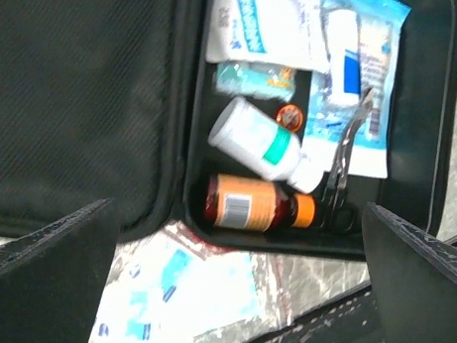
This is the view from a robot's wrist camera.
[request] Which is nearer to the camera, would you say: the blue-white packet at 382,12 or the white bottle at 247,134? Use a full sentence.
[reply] Of the blue-white packet at 382,12 and the white bottle at 247,134, the one in front from the camera's view is the white bottle.
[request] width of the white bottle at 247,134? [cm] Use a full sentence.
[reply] To fit around the white bottle at 247,134, the fingers should spread 4.3 cm.
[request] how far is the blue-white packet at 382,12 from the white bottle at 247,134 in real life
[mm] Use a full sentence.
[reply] The white bottle at 247,134 and the blue-white packet at 382,12 are 195 mm apart.
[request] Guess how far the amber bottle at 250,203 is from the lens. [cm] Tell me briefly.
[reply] The depth of the amber bottle at 250,203 is 34.6 cm.
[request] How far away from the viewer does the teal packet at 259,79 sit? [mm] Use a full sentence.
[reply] The distance from the camera to the teal packet at 259,79 is 376 mm.
